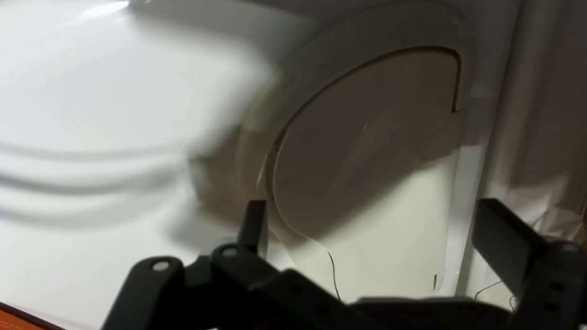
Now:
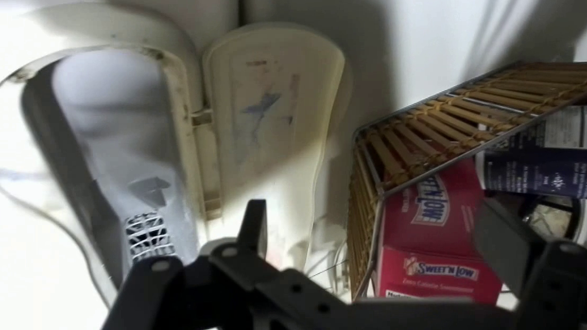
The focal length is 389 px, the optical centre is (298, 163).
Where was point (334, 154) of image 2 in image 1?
out of view
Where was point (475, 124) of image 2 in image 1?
out of view
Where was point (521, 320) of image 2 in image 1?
on the gripper
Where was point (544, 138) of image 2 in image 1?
out of view
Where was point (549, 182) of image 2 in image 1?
out of view
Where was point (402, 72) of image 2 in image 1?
out of view
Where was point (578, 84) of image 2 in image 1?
out of view
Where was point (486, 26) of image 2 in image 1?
out of view
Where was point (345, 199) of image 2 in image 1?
out of view
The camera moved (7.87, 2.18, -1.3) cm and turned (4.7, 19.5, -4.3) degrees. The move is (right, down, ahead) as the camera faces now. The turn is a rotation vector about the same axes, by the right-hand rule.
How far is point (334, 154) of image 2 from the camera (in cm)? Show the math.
In image 1: out of view, so can't triangulate
Estimated depth ≈ 36.3 cm
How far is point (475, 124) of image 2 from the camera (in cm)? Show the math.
In image 1: out of view, so can't triangulate
Estimated depth ≈ 33.8 cm
